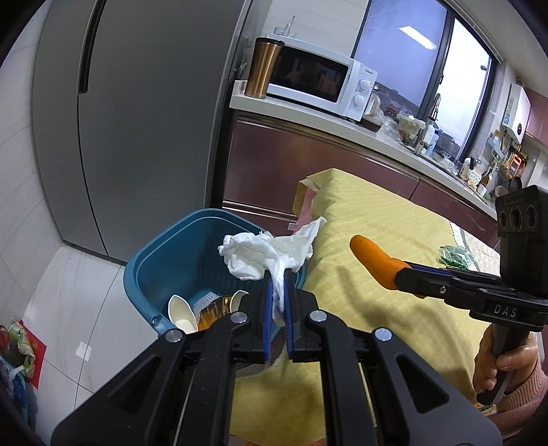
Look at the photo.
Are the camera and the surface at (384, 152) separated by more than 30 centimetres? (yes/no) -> Yes.
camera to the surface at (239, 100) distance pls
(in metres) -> About 0.527 metres.
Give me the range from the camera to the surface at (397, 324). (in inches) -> Estimated at 6.8 inches.
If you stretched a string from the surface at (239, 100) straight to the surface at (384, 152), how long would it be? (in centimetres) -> It comes to 49.8 centimetres.
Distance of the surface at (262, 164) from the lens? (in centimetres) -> It's about 66.9 centimetres away.
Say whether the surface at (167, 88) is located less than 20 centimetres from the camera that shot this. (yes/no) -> No.
